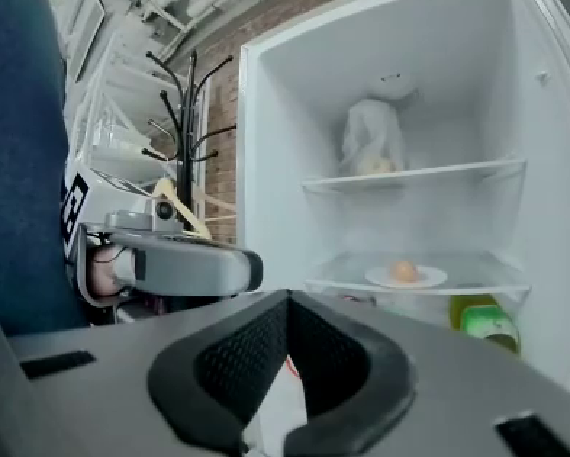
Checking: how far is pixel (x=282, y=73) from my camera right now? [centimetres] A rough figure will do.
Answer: 35cm
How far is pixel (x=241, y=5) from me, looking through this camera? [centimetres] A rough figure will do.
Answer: 101cm
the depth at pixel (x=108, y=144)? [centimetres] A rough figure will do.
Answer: 80cm
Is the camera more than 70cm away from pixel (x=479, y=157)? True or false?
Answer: false
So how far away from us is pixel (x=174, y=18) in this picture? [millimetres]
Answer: 1067mm
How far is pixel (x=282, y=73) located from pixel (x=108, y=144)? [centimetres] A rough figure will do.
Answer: 92cm
